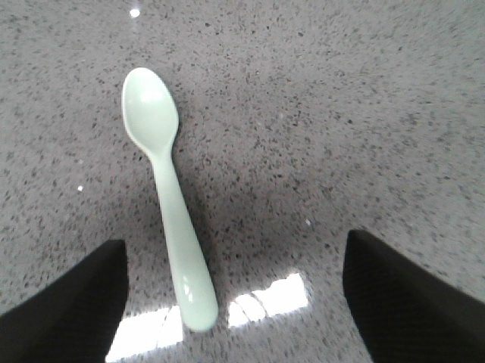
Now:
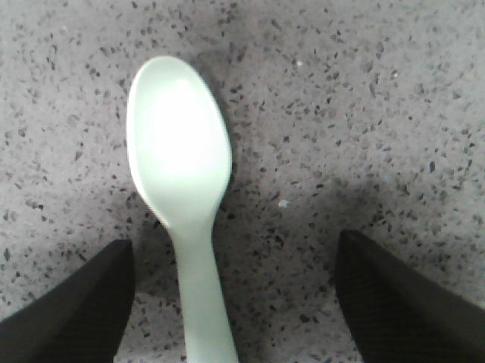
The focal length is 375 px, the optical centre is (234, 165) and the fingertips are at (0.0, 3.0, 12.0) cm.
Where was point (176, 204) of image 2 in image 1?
[149, 137]
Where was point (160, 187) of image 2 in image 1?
[138, 128]
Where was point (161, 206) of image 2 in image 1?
[141, 140]
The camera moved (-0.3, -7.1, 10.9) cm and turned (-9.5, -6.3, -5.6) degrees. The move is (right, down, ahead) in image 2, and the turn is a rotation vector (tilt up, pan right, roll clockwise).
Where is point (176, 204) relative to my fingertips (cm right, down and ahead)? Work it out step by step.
In image 1: (149, 137)
Lens distortion: small
With the camera's turn undone = (149, 137) rotated by (9.5, 6.3, 5.6) degrees = (196, 68)
Shift in y = 68 − 204 = -136 px
Pixels from centre = 68 − 165 = -97 px
Depth = (focal length × move down − pixels from centre × move ahead) ÷ shift = (375 × (-7.1) − (-97) × 10.9) ÷ (-136) = (-2662.5 − (-1057.3)) ÷ (-136) = -1605.2 ÷ (-136) = 11.8 cm
Right of the camera = (x − centre x) × depth ÷ focal length = (176 − 234) × 11.8 ÷ 375 = -1.8 cm
Down from the camera = (y − centre y) × depth ÷ focal length = (204 − 165) × 11.8 ÷ 375 = 1.2 cm
Offset = (right, down, depth) − fingertips = (-1.8, 1.2, 11.8) − (0.0, 3.0, 12.0) = (-1.8, -1.8, -0.2) cm
Would closing now pinch that exact spot? maybe
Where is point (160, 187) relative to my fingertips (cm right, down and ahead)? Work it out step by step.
In image 1: (138, 128)
Lens distortion: small
With the camera's turn undone = (138, 128) rotated by (9.5, 6.3, 5.6) degrees = (186, 58)
Shift in y = 58 − 187 = -129 px
Pixels from centre = 58 − 165 = -107 px
Depth = (focal length × move down − pixels from centre × move ahead) ÷ shift = (375 × (-7.1) − (-107) × 10.9) ÷ (-129) = (-2662.5 − (-1166.3)) ÷ (-129) = -1496.2 ÷ (-129) = 11.6 cm
Right of the camera = (x − centre x) × depth ÷ focal length = (160 − 234) × 11.6 ÷ 375 = -2.3 cm
Down from the camera = (y − centre y) × depth ÷ focal length = (187 − 165) × 11.6 ÷ 375 = 0.7 cm
Offset = (right, down, depth) − fingertips = (-2.3, 0.7, 11.6) − (0.0, 3.0, 12.0) = (-2.3, -2.3, -0.4) cm
Would closing now pinch that exact spot? no
